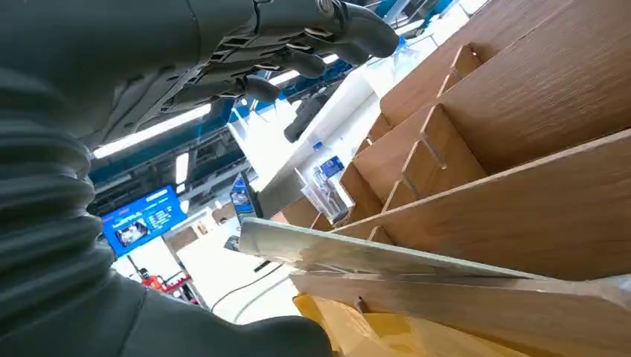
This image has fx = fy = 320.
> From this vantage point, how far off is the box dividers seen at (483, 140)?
Around 6.3 in.
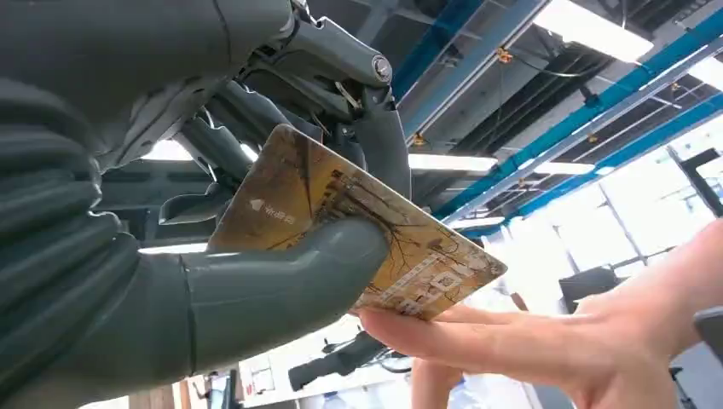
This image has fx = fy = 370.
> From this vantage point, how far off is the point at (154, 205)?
Around 132.2 in.
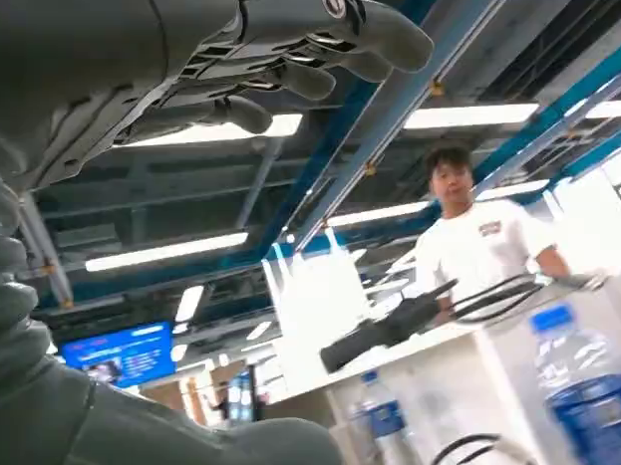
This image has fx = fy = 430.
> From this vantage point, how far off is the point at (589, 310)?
Around 15.0 in.
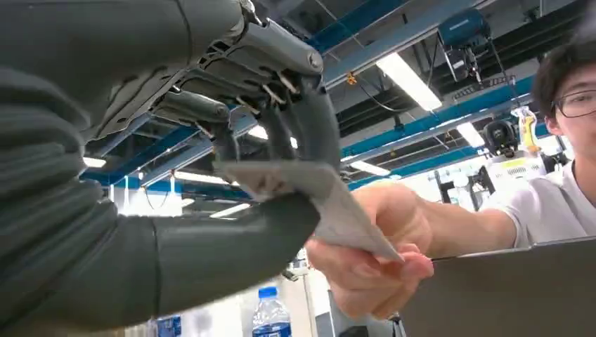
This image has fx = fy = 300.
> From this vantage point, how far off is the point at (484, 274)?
Around 10.0 in.
